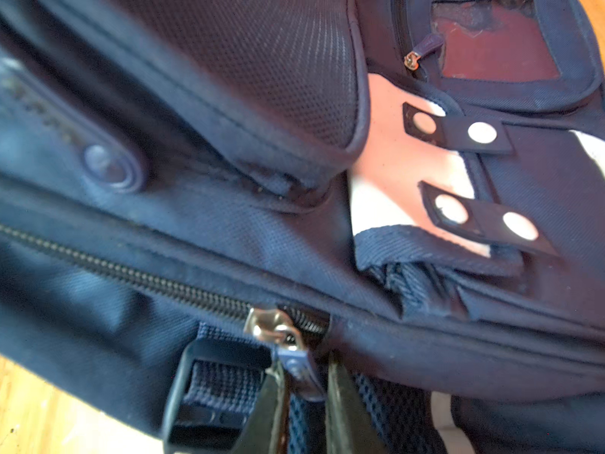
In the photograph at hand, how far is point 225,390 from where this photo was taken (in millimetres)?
88

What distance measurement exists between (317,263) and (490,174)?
0.123 meters

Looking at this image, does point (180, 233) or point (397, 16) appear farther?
point (397, 16)

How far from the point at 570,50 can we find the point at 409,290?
231 millimetres

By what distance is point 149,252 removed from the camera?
0.070 meters

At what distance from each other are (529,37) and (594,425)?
0.235m

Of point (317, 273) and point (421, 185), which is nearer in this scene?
point (317, 273)

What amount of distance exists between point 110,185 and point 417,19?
0.248m

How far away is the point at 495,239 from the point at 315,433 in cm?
9.4

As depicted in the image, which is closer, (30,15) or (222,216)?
(30,15)

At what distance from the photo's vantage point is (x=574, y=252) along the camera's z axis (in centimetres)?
12.0

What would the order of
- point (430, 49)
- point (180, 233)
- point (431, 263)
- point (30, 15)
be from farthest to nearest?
point (430, 49)
point (431, 263)
point (180, 233)
point (30, 15)

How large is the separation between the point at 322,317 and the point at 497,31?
250 millimetres

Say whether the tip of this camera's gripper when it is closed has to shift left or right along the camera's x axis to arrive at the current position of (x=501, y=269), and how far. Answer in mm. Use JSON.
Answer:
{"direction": "right", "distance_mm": 75}

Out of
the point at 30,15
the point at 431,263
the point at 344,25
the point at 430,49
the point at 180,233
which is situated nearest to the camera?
the point at 30,15

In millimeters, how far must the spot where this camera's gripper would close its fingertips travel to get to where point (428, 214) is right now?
70

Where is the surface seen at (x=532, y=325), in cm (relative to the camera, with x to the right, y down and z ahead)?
(8.6, 3.4, 9.4)

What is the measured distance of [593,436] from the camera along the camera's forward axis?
0.113 meters

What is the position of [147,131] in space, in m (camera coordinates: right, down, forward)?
(-0.033, -0.019, 0.054)

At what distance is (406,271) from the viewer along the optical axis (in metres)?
0.085

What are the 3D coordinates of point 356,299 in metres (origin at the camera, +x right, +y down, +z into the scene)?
(0.017, 0.021, 0.081)

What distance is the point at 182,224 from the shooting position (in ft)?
0.216

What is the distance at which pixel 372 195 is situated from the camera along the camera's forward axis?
0.307 feet

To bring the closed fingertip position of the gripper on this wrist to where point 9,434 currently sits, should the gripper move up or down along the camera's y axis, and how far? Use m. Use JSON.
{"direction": "down", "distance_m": 0.105}

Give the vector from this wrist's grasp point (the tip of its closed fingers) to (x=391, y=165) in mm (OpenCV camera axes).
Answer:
(38, -73, 13)

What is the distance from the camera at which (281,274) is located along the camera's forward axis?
0.077 meters

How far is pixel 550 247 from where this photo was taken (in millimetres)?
111
